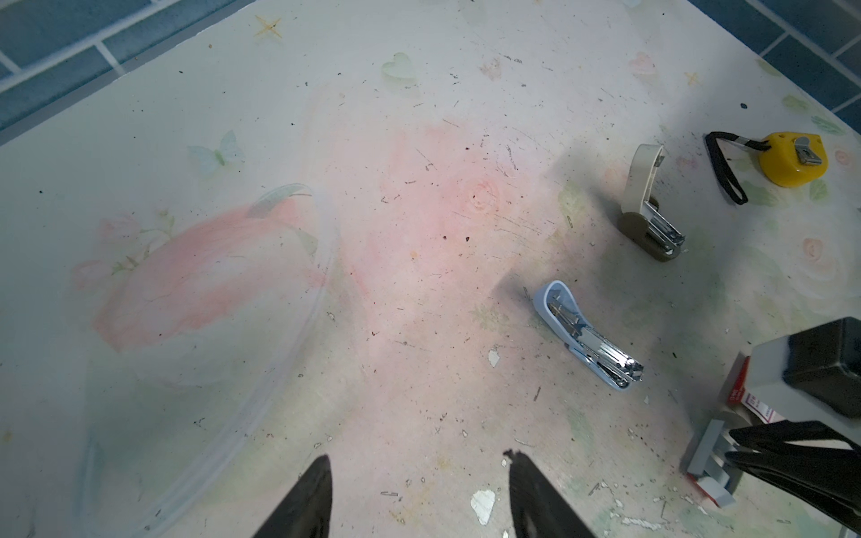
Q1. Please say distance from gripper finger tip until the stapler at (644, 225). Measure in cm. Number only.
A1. 30.0

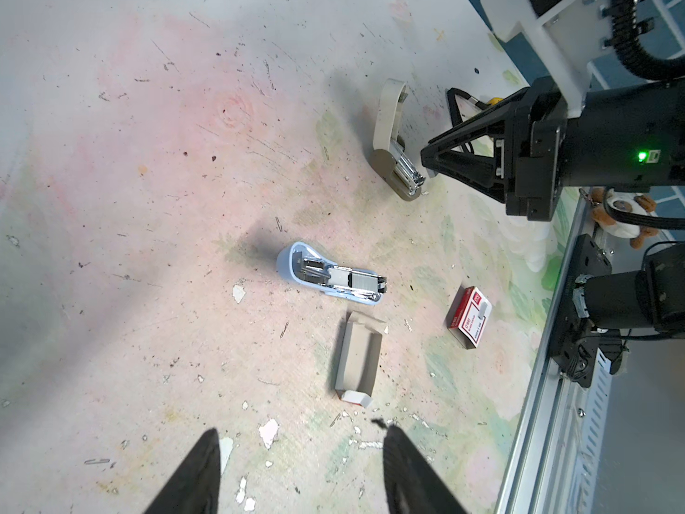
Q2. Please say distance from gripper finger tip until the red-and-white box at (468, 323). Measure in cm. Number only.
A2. 27.1

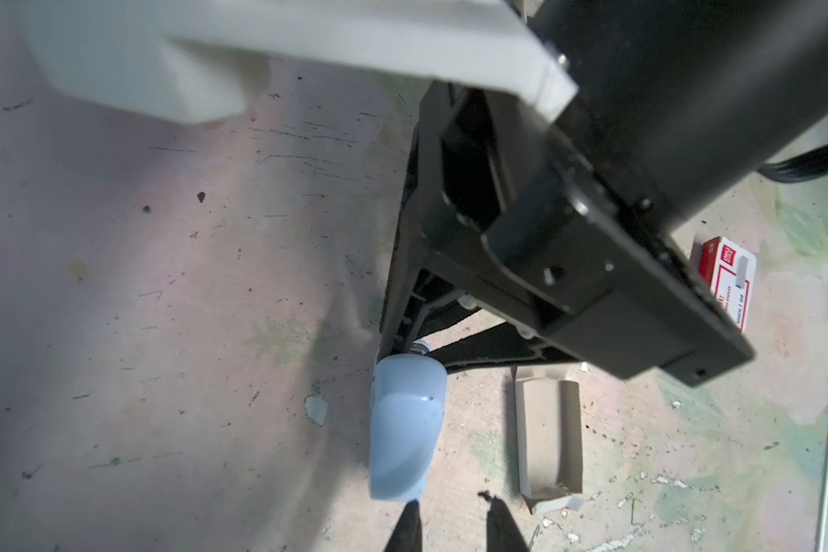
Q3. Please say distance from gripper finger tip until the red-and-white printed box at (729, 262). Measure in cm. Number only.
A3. 21.8

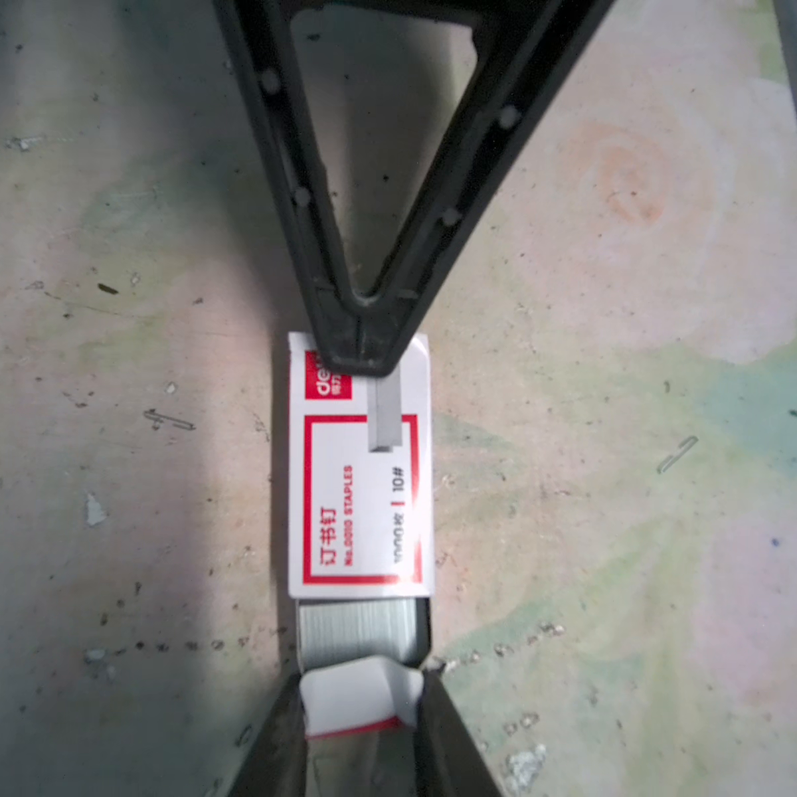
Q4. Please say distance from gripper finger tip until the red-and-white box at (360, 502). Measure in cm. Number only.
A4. 3.8

